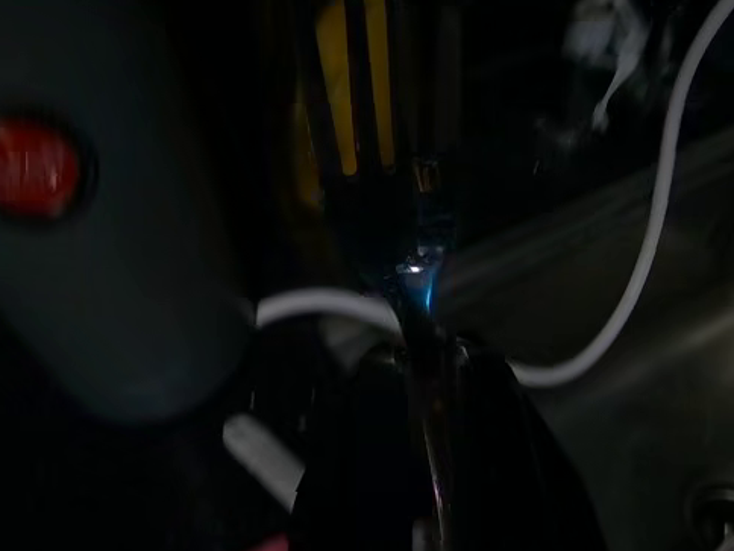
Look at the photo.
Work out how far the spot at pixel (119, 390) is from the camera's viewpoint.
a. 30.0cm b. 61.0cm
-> a. 30.0cm
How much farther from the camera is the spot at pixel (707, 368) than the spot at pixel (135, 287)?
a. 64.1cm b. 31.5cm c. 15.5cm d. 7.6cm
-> b. 31.5cm
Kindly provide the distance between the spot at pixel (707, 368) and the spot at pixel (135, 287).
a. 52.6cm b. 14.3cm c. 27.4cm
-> a. 52.6cm
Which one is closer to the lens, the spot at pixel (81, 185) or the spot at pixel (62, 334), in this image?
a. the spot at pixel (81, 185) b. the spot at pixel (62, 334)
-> a. the spot at pixel (81, 185)
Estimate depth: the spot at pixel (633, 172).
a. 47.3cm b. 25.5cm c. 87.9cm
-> a. 47.3cm
